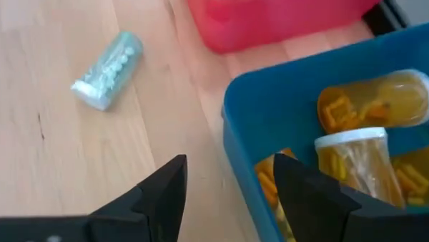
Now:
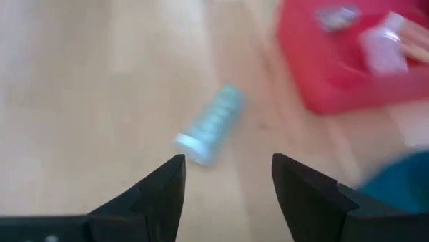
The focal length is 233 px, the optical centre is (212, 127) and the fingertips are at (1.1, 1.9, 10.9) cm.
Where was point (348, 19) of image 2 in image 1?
out of view
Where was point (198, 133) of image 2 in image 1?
[96, 80]
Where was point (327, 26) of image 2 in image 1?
out of view
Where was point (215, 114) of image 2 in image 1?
[116, 61]
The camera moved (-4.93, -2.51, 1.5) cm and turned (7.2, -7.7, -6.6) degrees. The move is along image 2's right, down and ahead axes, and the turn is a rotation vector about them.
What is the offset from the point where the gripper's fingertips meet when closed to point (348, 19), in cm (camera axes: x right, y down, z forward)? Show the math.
In image 1: out of view, so can't triangulate
Depth by eye ~ 23.6 cm
Right of the camera ~ 14.0 cm
Down from the camera ~ -11.1 cm
From the fingertips = (right, down, depth) - fingertips = (14.0, -11.1, 23.6) - (1.1, 1.9, 10.9) = (12.9, -13.0, 12.7) cm
Between the fingers? no
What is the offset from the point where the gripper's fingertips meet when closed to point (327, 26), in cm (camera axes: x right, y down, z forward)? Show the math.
In image 1: out of view, so can't triangulate
Depth by eye ~ 22.9 cm
Right of the camera ~ 11.5 cm
Down from the camera ~ -10.0 cm
From the fingertips = (right, down, depth) - fingertips = (11.5, -10.0, 22.9) - (1.1, 1.9, 10.9) = (10.4, -11.9, 12.0) cm
Between the fingers? no
